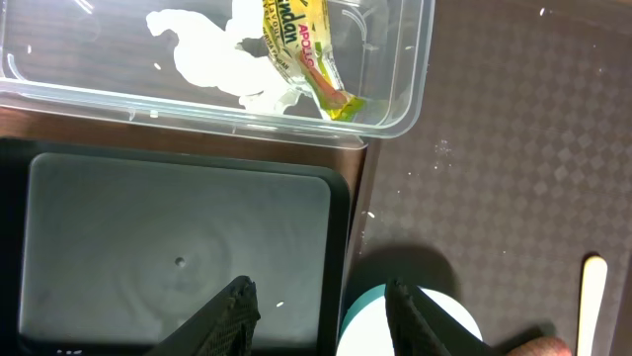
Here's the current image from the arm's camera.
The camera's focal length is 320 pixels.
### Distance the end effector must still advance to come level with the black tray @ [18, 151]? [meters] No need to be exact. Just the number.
0.15

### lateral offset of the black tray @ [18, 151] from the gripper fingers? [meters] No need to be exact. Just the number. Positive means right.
-0.23

